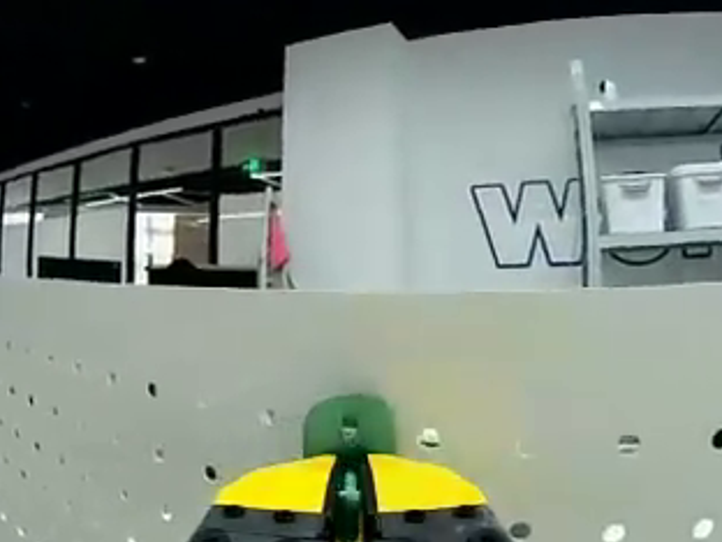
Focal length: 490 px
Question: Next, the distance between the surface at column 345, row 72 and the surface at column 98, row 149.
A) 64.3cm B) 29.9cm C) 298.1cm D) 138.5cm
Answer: C

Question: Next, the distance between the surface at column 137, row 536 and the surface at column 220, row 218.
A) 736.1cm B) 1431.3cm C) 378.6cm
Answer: C

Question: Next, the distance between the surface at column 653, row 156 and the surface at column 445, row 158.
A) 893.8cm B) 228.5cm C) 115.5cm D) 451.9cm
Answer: C

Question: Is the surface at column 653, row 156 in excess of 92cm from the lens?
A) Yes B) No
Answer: A

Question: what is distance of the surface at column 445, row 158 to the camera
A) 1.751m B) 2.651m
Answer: B

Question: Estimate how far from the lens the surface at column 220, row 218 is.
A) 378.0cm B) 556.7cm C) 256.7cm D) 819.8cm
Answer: A

